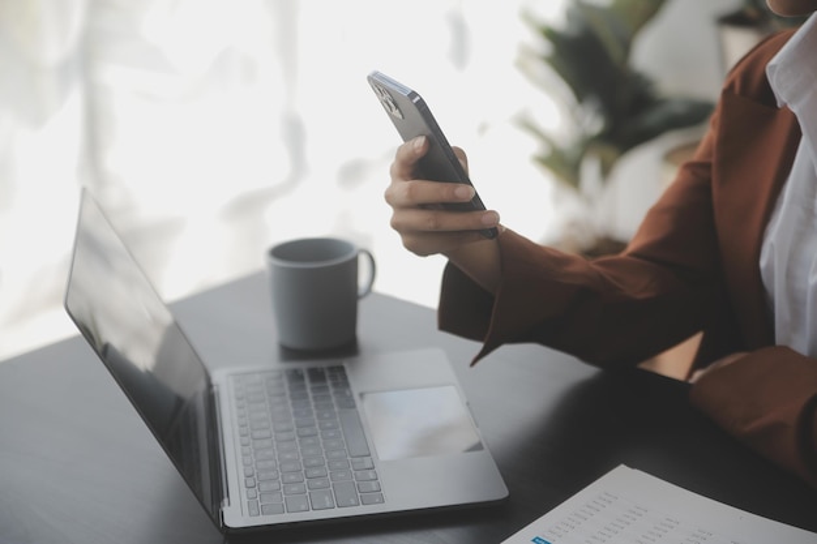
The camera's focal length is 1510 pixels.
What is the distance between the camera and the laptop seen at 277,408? ~121 cm
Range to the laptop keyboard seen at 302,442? ~116 cm
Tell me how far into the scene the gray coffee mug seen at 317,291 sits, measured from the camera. ~132 cm
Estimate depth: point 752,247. ~139 cm
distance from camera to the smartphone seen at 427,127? ~113 cm
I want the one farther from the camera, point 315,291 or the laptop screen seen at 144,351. point 315,291
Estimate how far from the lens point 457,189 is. ~117 cm
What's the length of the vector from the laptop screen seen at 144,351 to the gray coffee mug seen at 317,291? ~22 cm
